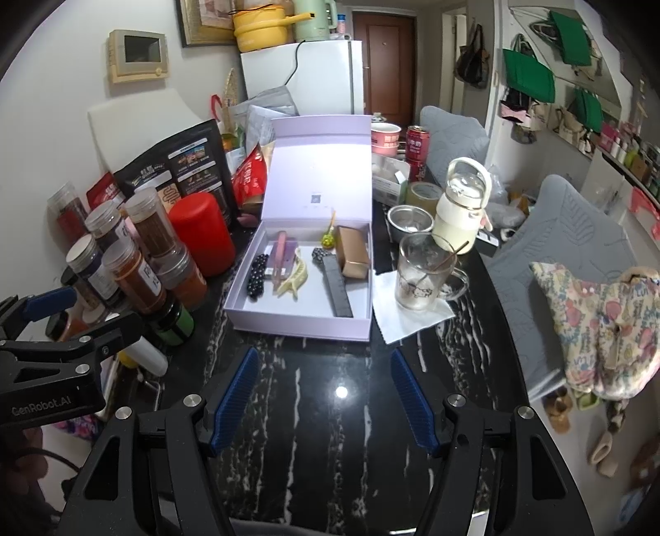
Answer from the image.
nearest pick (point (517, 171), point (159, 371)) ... Point (159, 371)
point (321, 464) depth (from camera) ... 26.1 centimetres
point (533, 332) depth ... 41.0 centimetres
